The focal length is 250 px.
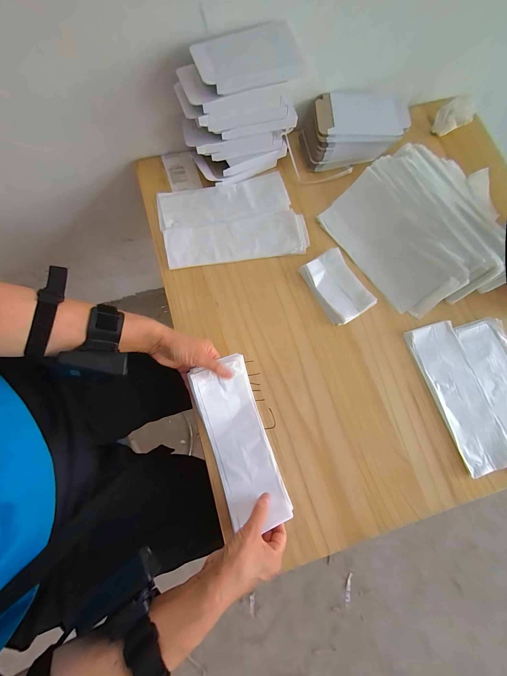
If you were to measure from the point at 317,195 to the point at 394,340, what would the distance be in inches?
13.19

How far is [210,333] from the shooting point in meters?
0.435

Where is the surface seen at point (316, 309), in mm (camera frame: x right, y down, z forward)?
(116, -50, 450)

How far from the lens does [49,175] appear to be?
504 mm

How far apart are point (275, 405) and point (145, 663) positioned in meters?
0.292

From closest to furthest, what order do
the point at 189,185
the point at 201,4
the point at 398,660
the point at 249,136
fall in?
the point at 201,4 < the point at 249,136 < the point at 189,185 < the point at 398,660

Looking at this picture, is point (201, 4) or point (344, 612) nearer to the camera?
point (201, 4)

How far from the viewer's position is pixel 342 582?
2.333ft

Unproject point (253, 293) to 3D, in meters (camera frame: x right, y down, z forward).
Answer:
(0.001, -0.080, 0.459)

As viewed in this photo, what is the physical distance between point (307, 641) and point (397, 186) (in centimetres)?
115.3

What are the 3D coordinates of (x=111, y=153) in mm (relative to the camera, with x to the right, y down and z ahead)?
(-278, -362, 512)

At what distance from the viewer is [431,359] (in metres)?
0.421

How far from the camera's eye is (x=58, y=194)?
54.0 cm

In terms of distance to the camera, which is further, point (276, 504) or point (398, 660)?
point (398, 660)

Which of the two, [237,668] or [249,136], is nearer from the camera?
[249,136]

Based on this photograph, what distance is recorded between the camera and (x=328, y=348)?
43.1 centimetres

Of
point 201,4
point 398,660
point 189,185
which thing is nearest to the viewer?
point 201,4

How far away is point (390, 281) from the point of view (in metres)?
0.456

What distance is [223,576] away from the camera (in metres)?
0.255

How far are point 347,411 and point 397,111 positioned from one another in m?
0.601

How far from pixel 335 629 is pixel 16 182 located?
132.1cm

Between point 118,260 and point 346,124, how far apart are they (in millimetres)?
680

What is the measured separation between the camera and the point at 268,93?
397 mm
